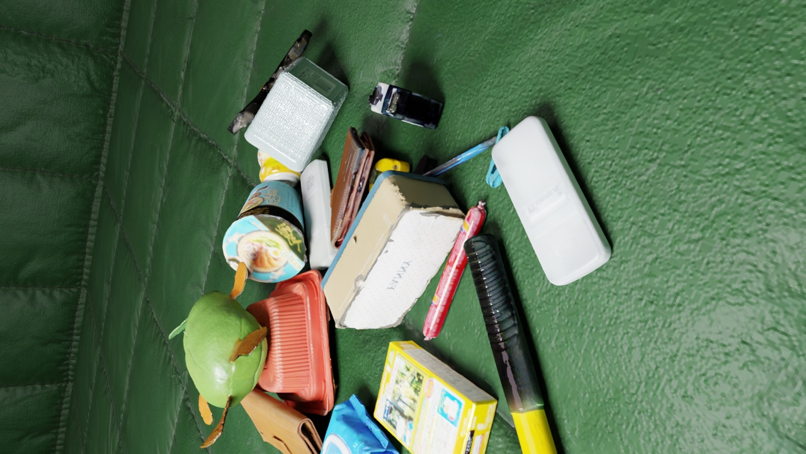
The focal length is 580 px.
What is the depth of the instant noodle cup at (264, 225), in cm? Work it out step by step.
Opposite edges: (266, 181), (266, 282)
Physical size ≈ 14.1 cm
Size in pixels = 282 - 181 = 101 px
Depth = focal length × physical size / size in pixels = 580 × 14.1 / 101 = 81.0 cm
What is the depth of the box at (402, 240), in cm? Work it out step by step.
Opposite edges: (432, 177), (350, 328)
Physical size ≈ 17.4 cm
Size in pixels = √((432 - 350)² + (328 - 177)²) = 172 px
Depth = focal length × physical size / size in pixels = 580 × 17.4 / 172 = 58.7 cm
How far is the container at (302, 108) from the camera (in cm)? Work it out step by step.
Opposite edges: (323, 69), (270, 156)
Physical size ≈ 13.5 cm
Size in pixels = √((323 - 270)² + (156 - 69)²) = 102 px
Depth = focal length × physical size / size in pixels = 580 × 13.5 / 102 = 76.8 cm
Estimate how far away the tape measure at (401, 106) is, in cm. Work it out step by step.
Opposite edges: (371, 94), (440, 117)
Physical size ≈ 7.7 cm
Size in pixels = √((440 - 371)² + (117 - 94)²) = 73 px
Depth = focal length × physical size / size in pixels = 580 × 7.7 / 73 = 61.2 cm
